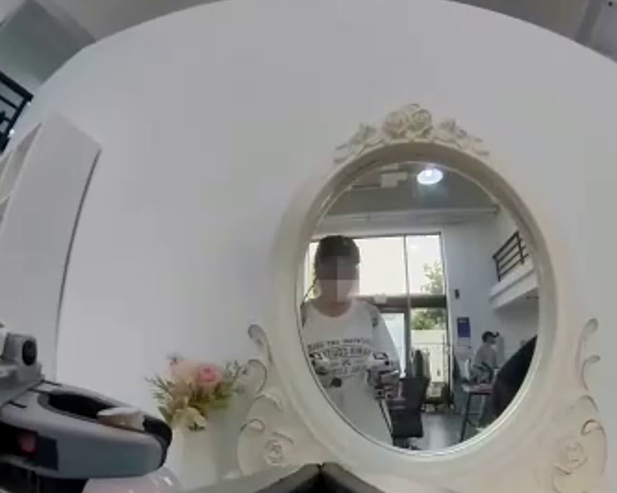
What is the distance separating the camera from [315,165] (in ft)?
1.968

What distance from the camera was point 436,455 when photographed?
1.132 ft

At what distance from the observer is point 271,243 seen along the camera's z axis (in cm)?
56.4

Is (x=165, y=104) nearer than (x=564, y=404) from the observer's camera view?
No

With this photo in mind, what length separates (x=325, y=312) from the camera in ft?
1.625

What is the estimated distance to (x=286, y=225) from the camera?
55.3 centimetres

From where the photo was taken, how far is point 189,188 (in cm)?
71.4

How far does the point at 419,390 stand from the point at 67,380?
0.991 meters

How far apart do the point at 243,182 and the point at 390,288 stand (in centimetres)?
40.3

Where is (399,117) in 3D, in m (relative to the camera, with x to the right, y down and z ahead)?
(0.180, -0.271, 0.567)

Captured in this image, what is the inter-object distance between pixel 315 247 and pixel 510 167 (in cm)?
41.1

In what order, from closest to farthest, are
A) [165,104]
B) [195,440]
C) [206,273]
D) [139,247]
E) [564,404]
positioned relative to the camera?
[564,404], [195,440], [206,273], [139,247], [165,104]

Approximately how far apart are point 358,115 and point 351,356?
517 millimetres

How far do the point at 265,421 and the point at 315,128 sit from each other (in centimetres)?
62.3

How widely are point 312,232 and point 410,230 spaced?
0.189 meters

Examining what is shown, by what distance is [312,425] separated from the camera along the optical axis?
38.8 cm

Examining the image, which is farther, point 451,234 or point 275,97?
point 275,97

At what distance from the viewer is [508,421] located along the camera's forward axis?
331 millimetres

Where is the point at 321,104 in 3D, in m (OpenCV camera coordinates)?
(0.029, -0.344, 0.680)

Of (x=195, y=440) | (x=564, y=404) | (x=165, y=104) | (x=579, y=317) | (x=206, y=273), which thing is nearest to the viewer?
(x=564, y=404)

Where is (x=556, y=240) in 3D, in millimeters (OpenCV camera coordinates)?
(436, -39, 407)

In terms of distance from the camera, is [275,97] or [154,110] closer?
[275,97]

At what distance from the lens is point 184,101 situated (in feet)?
2.966
